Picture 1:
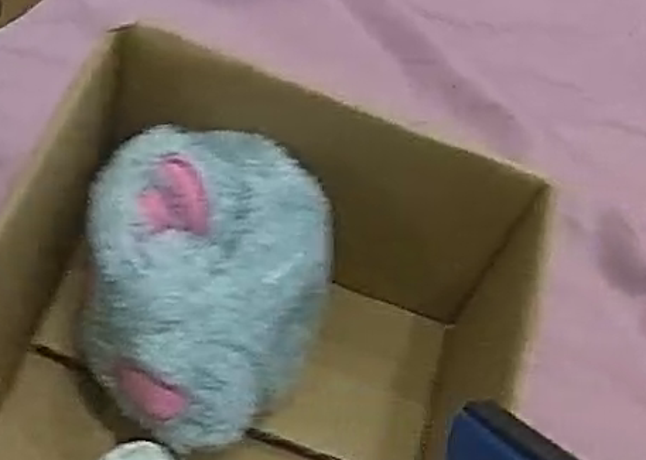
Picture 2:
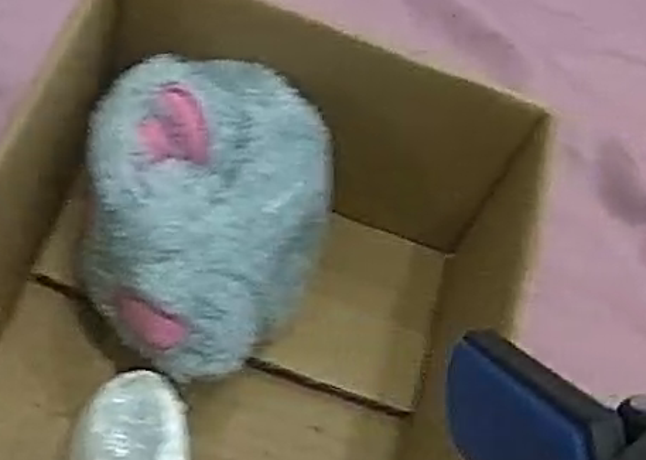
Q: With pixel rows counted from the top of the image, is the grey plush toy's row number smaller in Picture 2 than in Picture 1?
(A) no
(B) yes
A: (B)
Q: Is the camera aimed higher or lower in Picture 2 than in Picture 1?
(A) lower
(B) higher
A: (A)
